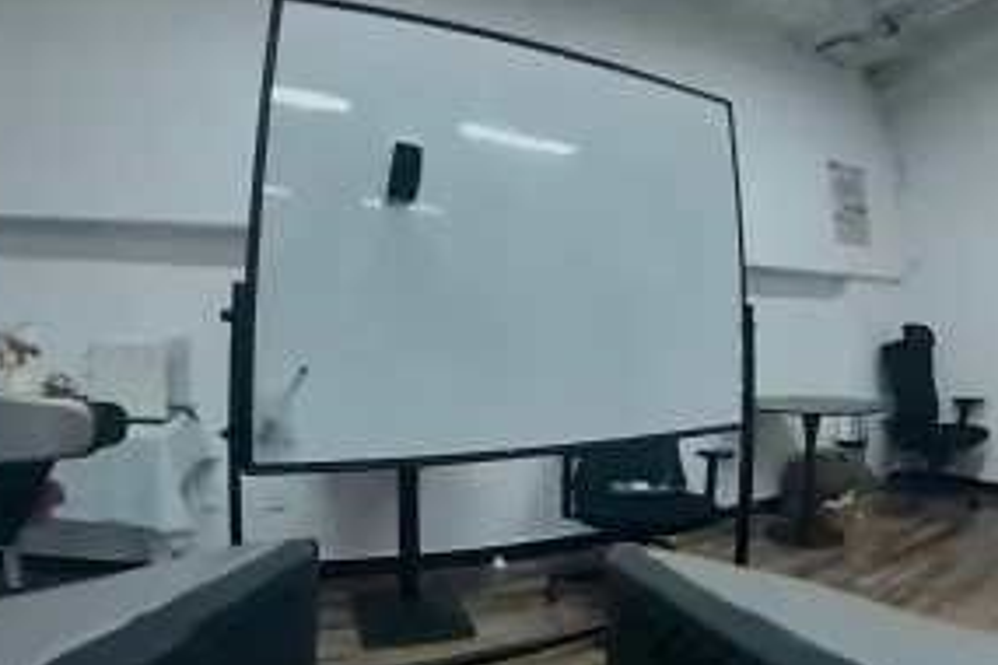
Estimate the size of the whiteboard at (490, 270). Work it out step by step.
Physical span ≈ 92.6 cm
Edge pixels: (490, 29), (490, 460)
Span in the image = 460 - 29 = 431 px
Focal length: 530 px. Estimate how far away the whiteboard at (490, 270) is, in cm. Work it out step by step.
Distance = focal length * physical span / span in the image = 530 * 92.6 / 431 = 113.9 cm
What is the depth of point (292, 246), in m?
0.925
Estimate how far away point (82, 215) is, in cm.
187.1
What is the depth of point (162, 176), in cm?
198.0
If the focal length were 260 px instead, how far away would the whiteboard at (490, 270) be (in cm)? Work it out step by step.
Distance = focal length * physical span / span in the image = 260 * 92.6 / 431 = 55.9 cm
